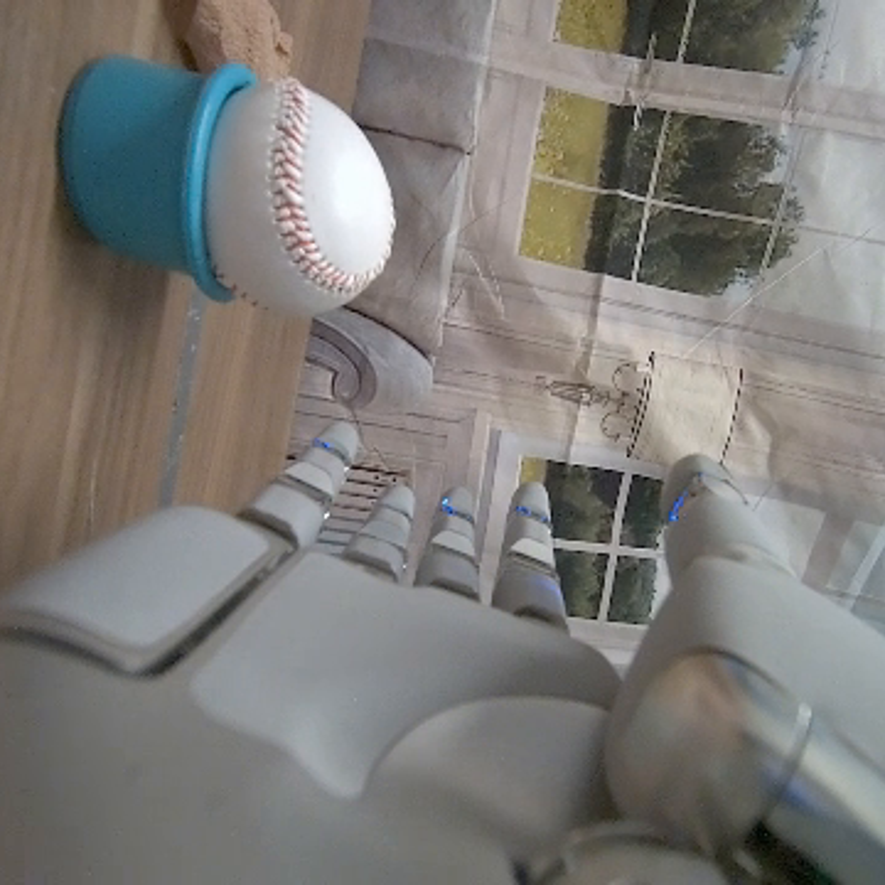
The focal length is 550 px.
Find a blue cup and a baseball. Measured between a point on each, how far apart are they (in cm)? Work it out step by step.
Blue cup: pixel (141, 109), depth: about 16.7 cm
Baseball: pixel (298, 210), depth: about 17.2 cm
Gap in the image plane: about 5.4 cm
Depth gap = 17.2 - 16.7 = 0.5 cm
Distance = sqrt(gap in the image plane^2 + depth gap^2) = sqrt(5.4^2 + 0.5^2) = 5.4 cm
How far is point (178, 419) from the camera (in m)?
0.288
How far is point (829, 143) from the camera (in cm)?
53.2
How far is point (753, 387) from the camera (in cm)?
60.5
